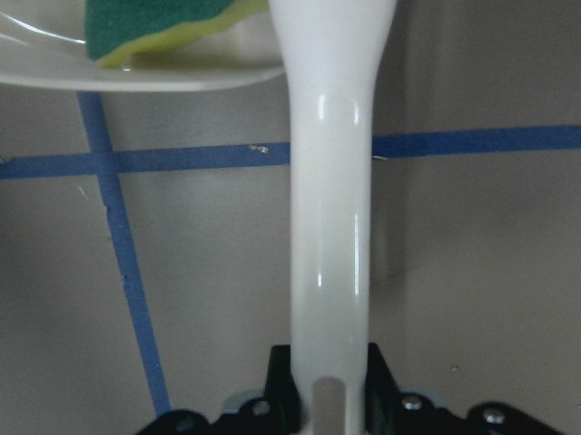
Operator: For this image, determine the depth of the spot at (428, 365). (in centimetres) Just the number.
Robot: 22.0
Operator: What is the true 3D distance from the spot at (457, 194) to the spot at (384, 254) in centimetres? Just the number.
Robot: 4.2
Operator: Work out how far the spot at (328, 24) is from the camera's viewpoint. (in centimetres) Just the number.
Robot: 11.0
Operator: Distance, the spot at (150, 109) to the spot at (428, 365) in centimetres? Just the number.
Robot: 18.4
